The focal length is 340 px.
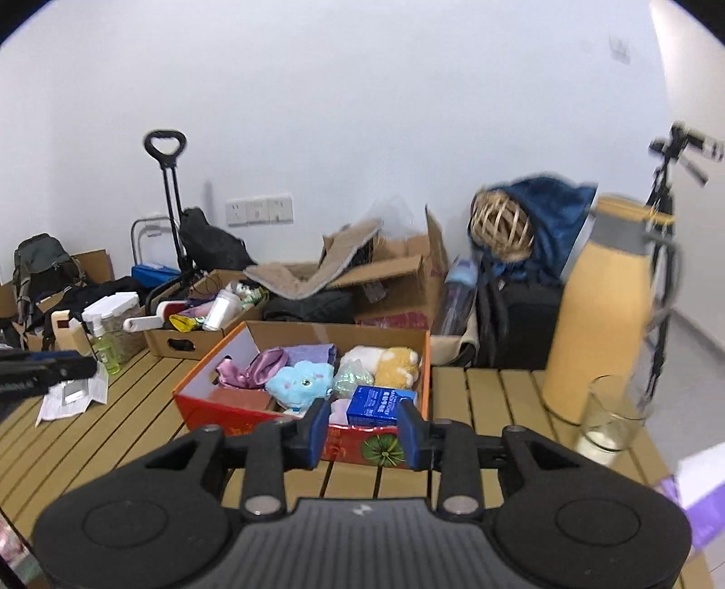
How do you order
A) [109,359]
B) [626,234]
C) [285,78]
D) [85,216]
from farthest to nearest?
[85,216]
[285,78]
[109,359]
[626,234]

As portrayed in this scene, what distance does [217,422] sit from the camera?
388 mm

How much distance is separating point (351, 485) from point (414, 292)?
0.45 m

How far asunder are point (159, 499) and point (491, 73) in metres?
1.15

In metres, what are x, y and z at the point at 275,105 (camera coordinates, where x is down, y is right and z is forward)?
(-0.719, -0.283, 0.890)

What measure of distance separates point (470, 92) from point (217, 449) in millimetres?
1085

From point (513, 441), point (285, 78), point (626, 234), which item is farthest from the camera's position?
point (285, 78)

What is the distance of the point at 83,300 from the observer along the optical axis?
2.720 ft

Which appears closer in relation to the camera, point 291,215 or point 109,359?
point 109,359

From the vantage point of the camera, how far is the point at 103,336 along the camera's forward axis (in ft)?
1.72

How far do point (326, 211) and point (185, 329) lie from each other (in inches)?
24.63

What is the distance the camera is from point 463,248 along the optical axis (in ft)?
3.33

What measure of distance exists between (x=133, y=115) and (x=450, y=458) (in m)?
1.54

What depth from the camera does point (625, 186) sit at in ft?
2.64

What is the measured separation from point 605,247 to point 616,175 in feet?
2.71

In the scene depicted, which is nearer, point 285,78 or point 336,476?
point 336,476

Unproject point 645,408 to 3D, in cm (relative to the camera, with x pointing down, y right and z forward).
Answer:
(9.0, 31.4, 26.9)

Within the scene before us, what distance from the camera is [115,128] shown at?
3.082 ft

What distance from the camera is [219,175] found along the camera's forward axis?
40.12 inches

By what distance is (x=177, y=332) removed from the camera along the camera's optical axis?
567 millimetres

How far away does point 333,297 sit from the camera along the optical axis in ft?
2.02

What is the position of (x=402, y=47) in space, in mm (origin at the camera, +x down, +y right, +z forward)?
(-852, 117, 754)

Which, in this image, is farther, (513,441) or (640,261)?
(640,261)
